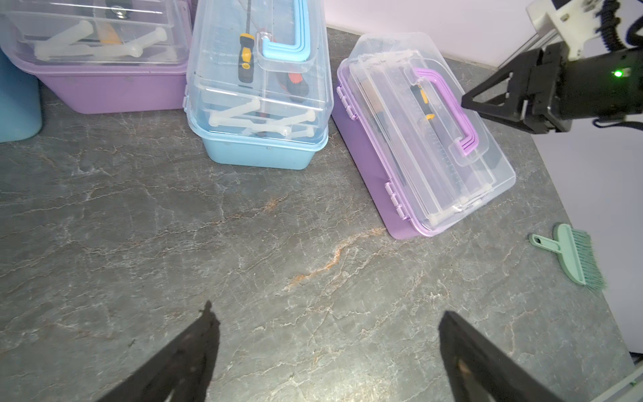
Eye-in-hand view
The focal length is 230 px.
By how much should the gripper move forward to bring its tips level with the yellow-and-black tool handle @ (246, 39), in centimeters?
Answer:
22.3 cm from the fingertips.
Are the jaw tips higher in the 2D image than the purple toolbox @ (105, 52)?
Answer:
No.
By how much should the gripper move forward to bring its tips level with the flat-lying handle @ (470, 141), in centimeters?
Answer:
27.9 cm from the fingertips.
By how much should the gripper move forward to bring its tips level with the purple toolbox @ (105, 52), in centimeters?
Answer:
19.7 cm from the fingertips.
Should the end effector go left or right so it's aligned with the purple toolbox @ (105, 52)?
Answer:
Left, as far as I can tell.
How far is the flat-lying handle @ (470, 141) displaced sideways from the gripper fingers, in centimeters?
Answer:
Roughly 22.3 cm to the right for the flat-lying handle @ (470, 141).
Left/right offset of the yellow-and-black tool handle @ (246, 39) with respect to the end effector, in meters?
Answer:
That's 0.081 m to the left.
